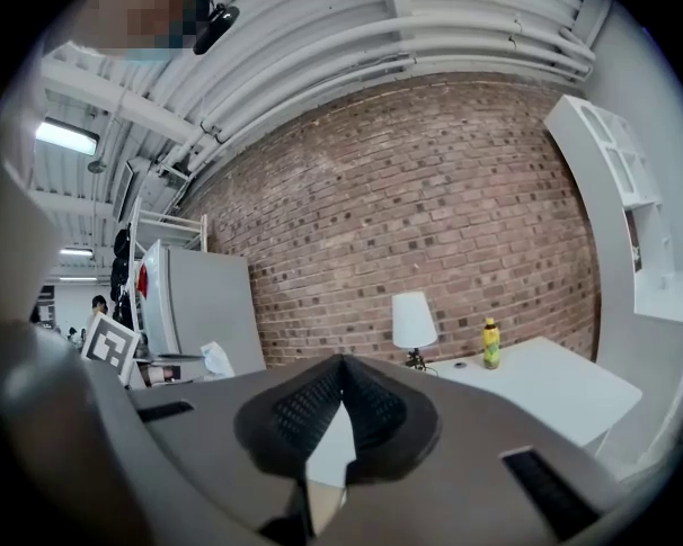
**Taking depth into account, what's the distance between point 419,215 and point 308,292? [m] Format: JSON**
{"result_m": 0.718}

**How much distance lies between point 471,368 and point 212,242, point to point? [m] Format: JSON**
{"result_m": 1.955}

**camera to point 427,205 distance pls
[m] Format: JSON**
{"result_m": 0.747}

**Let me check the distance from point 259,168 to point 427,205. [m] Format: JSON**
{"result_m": 1.221}

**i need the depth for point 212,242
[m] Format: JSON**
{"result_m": 1.283}

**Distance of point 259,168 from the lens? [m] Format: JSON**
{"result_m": 1.120}

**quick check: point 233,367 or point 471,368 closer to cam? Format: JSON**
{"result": "point 471,368"}

